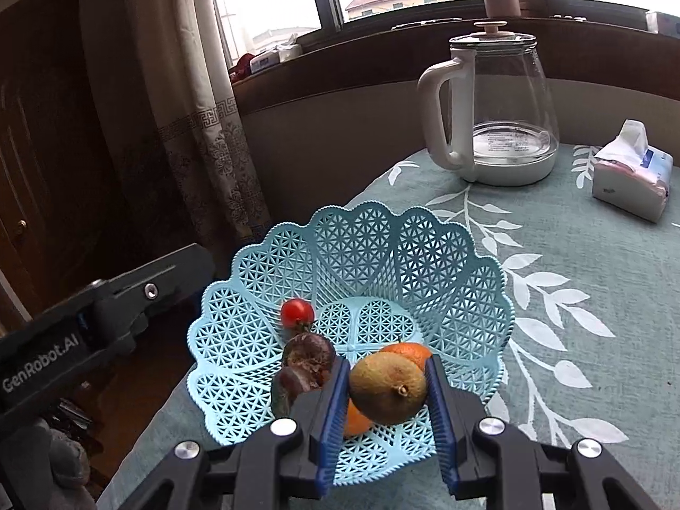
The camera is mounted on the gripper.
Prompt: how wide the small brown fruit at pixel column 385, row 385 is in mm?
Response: I'd put it at 27 mm.

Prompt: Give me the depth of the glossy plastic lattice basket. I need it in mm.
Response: Roughly 275 mm.

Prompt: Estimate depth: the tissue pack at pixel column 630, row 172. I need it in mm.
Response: The tissue pack at pixel column 630, row 172 sits about 273 mm away.

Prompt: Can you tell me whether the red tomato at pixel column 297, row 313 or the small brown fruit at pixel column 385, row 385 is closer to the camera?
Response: The small brown fruit.

